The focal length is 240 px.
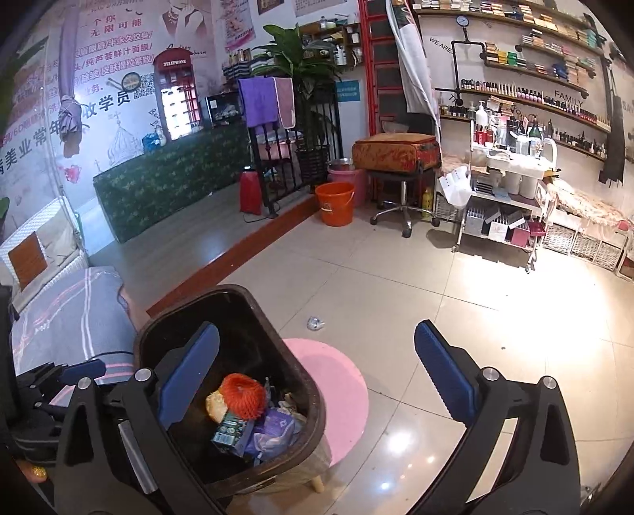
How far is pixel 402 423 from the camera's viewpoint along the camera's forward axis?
607 millimetres

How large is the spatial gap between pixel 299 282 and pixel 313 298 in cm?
15.0

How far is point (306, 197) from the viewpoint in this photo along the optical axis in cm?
188.6

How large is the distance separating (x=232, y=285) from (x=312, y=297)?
825mm

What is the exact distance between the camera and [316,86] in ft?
5.230

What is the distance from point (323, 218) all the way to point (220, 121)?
188.5cm

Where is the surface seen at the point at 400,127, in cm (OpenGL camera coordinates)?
(55.1, 87.6, -141.6)

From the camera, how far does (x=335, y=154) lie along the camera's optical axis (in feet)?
7.178

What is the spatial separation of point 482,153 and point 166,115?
3006 millimetres

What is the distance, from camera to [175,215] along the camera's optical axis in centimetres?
211.0

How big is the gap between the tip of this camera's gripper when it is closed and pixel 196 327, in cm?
31.4

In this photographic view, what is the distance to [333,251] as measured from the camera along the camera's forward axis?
57.87 inches

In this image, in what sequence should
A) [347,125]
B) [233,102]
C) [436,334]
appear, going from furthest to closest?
[233,102]
[347,125]
[436,334]

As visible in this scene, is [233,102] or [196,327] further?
[233,102]

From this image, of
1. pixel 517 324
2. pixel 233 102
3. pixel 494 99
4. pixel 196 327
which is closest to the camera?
pixel 196 327

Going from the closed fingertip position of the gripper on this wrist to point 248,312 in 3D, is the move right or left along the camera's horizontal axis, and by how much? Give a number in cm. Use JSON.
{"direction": "left", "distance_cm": 9.9}

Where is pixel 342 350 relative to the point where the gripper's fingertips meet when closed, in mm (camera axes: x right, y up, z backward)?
(92, -324, -762)

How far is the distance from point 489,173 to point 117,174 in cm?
295.3

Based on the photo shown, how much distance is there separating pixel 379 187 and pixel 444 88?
997 millimetres

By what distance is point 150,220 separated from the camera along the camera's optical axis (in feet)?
6.521

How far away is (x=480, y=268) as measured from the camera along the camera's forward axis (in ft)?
3.747

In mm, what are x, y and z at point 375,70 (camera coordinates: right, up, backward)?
(424, 1402, -1406)

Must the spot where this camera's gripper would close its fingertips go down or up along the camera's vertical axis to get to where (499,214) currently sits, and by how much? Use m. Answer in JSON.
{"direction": "up", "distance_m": 0.262}

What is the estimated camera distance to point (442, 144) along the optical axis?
1549 mm

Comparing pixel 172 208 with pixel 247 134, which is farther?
pixel 247 134

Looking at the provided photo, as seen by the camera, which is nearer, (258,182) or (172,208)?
(258,182)

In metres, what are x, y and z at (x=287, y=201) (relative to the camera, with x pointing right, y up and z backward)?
(-0.242, 0.428, -1.850)
